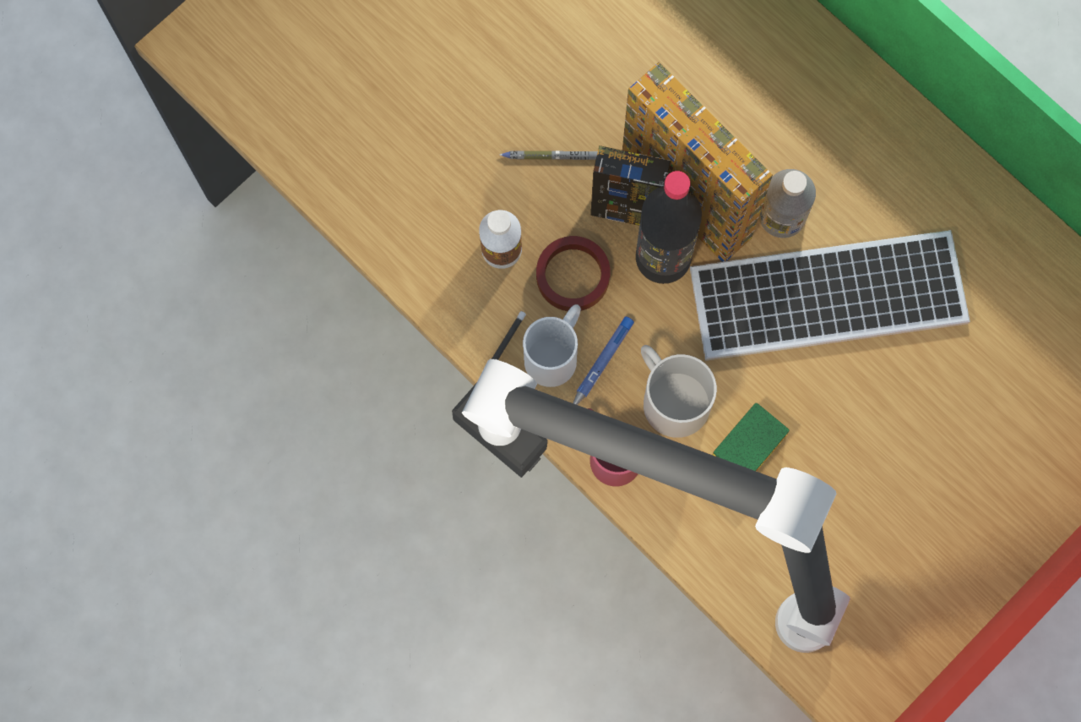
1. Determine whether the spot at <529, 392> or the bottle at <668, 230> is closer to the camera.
The spot at <529, 392>.
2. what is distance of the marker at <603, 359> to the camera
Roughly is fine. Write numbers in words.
Two hundred forty-nine centimetres.
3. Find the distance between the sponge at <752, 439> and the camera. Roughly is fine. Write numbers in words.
Two hundred forty-four centimetres.
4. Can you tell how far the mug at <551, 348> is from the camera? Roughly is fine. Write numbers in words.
Two hundred fifty centimetres.
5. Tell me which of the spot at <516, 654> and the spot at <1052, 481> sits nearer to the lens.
The spot at <1052, 481>.
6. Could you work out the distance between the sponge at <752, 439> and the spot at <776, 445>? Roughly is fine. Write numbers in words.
Three centimetres.
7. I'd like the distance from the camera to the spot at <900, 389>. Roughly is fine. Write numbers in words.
Two hundred forty-nine centimetres.
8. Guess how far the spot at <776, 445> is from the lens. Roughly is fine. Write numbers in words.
Two hundred forty-four centimetres.
